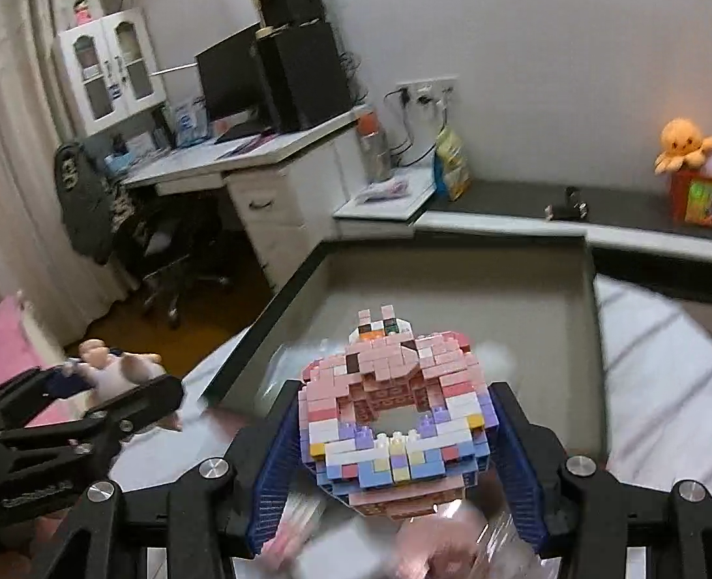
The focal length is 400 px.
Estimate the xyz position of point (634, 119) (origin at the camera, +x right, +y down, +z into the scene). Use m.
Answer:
(0.849, -0.536, 0.943)

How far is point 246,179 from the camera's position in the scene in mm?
1269

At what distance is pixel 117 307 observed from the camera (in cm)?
230.1

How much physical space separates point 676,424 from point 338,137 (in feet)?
4.347

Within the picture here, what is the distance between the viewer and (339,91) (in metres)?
1.354

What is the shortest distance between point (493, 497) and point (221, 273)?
213.2 centimetres

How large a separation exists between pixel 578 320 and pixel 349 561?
0.267 metres

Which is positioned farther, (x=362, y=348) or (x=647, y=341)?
(x=647, y=341)

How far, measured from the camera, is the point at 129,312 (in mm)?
2189

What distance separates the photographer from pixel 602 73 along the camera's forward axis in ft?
3.032

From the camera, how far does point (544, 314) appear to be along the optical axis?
33.4 centimetres

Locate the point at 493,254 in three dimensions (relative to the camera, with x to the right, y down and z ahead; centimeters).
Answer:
(13.3, -3.5, 37.6)

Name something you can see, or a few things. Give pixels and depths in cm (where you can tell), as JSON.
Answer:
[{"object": "brick donut", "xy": [396, 430]}, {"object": "bed", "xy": [696, 430], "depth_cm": 19.2}]

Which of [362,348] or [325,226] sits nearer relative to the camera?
[362,348]

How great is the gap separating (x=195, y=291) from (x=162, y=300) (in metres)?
0.242

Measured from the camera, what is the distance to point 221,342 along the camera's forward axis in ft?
5.561

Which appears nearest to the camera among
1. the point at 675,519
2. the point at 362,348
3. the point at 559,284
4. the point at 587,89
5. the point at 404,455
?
the point at 675,519

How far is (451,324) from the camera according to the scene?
1.186 feet
